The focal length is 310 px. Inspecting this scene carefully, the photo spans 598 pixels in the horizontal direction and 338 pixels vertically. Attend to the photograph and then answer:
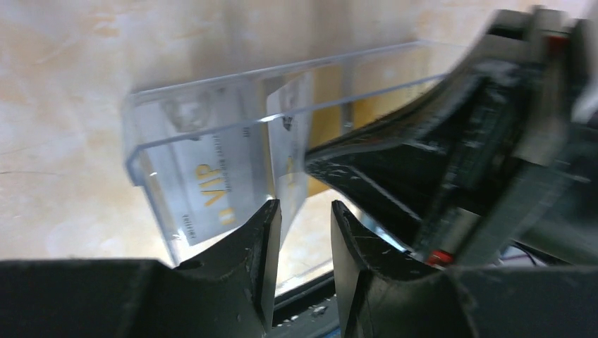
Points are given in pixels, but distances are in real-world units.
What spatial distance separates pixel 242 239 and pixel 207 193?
0.267ft

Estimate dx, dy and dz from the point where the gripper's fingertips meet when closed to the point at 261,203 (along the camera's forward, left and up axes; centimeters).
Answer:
(4.0, 2.7, -0.2)

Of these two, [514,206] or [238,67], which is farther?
[238,67]

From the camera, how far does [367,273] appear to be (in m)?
0.065

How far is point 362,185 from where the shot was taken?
165 mm

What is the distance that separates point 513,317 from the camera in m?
0.029

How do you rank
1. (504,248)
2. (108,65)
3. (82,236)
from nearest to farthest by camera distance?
(504,248) < (108,65) < (82,236)

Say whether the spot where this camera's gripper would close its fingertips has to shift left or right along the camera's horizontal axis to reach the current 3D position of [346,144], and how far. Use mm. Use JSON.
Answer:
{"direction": "right", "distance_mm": 22}

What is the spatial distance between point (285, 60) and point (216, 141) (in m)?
0.058

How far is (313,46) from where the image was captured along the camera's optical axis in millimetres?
171

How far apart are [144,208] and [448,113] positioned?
0.507 ft

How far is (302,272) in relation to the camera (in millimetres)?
264

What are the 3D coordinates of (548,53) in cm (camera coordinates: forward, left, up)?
(9.1, -7.4, 3.5)

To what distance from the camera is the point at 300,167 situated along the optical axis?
19.1 cm

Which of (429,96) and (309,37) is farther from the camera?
(309,37)

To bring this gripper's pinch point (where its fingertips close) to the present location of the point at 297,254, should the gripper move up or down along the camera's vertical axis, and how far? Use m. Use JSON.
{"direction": "down", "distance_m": 0.051}

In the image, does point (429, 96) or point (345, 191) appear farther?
point (345, 191)

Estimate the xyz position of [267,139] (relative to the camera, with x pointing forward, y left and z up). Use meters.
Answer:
(0.170, 0.020, 0.016)

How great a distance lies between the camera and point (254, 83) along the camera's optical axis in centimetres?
16.1

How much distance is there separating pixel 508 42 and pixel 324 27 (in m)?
0.101

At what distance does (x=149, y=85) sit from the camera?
139 mm

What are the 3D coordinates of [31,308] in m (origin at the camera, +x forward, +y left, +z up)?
(0.030, 0.027, -0.014)

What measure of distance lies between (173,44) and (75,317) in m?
0.133

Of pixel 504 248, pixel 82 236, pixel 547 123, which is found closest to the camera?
pixel 547 123

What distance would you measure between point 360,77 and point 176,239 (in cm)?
14.5

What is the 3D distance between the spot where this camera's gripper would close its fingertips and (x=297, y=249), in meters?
0.108

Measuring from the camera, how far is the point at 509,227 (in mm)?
99
